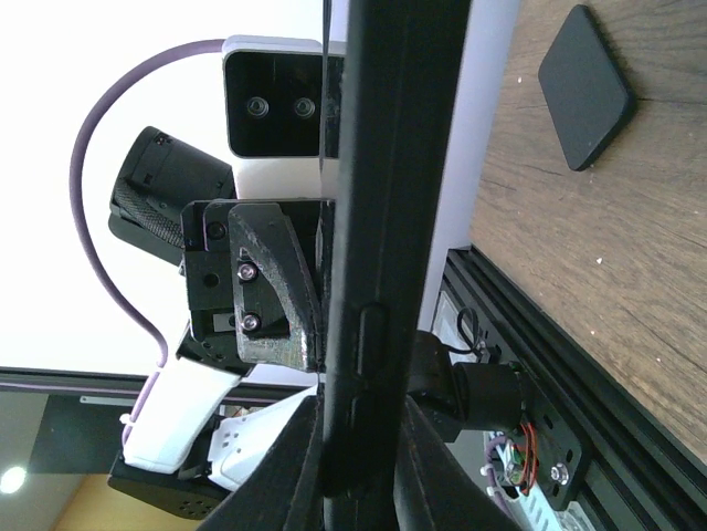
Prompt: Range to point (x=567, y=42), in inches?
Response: 15.0

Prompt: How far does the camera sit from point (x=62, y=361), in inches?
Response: 28.5

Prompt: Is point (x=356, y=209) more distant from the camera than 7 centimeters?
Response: no

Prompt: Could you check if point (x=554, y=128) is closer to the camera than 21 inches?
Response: yes

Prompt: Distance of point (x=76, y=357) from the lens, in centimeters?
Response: 72.2

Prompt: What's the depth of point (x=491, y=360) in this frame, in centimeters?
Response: 47.4

